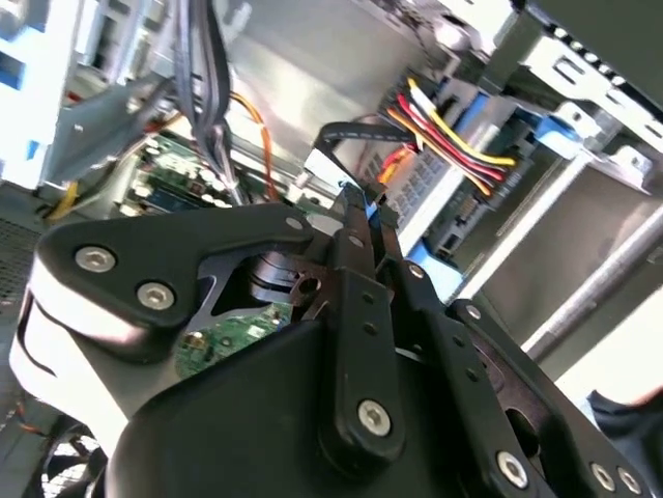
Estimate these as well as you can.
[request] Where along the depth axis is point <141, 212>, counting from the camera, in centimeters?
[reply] 29.9 cm
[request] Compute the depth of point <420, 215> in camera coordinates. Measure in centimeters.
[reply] 19.4 cm
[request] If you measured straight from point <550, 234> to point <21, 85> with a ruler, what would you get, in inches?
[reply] 10.4 in
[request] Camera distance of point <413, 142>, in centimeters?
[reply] 23.4 cm
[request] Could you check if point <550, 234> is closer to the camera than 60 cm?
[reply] yes
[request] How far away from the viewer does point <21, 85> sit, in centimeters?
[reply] 12.9 cm
